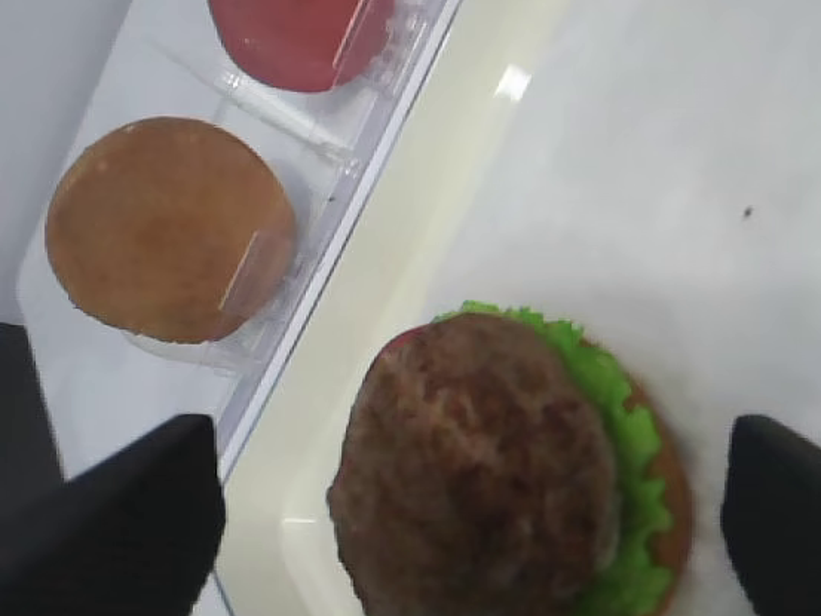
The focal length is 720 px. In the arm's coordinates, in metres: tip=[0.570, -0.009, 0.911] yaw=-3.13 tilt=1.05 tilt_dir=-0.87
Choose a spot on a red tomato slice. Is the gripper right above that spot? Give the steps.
Red tomato slice: at (302, 27)
Spot straight below the gripper: (734, 489)
Offset right in the picture ≈ -0.137 m
Offset up in the picture ≈ 0.192 m
Picture right, in the arm's axes = (cos(yaw), sin(yaw)) = (cos(-3.13), sin(-3.13)) = (-1.000, -0.012)
Picture up, in the arm's axes = (-sin(yaw), cos(yaw)) = (0.012, -1.000)
Move = offset right × picture right + offset up × picture up = -0.137 × (-1.000, -0.012) + 0.192 × (0.012, -1.000) = (0.139, -0.190) m
Goal = tip + move = (0.570, -0.009) + (0.139, -0.190) = (0.709, -0.199) m
Distance to move = √(0.139² + (-0.190)²) = 0.235 m
Lined up (within 0.02 m)? 0.235 ≥ 0.02, so no
